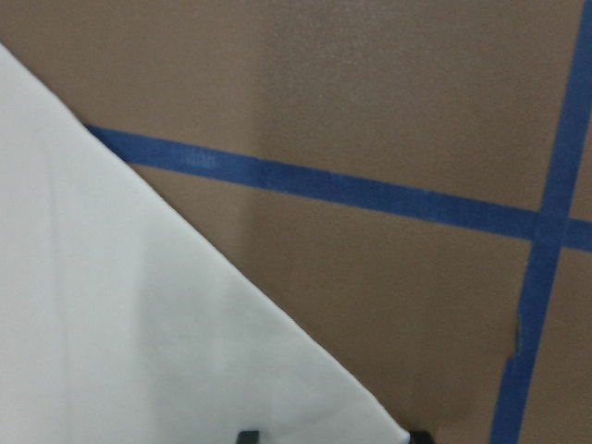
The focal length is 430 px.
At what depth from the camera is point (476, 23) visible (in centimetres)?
14.5

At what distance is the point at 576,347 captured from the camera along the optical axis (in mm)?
148

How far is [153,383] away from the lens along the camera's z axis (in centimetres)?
15.0

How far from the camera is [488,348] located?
5.87 inches

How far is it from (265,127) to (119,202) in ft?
0.187

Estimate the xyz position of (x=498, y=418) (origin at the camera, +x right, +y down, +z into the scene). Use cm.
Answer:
(7.0, 6.9, 14.9)

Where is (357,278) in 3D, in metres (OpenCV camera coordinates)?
(0.021, 0.020, 0.149)

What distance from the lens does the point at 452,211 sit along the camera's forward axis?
147 millimetres

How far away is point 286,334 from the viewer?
0.489 ft

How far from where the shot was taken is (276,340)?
0.149 meters

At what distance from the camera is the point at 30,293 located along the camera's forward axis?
0.491ft

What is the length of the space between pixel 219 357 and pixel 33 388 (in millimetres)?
67

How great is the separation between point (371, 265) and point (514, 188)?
5.6 centimetres

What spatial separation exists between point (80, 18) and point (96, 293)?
0.312 ft

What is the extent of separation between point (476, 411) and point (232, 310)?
93 millimetres

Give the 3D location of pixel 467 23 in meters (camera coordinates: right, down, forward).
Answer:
(0.058, -0.067, 0.145)

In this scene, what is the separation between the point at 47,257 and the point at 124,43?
0.258 ft

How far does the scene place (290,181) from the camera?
0.483 ft
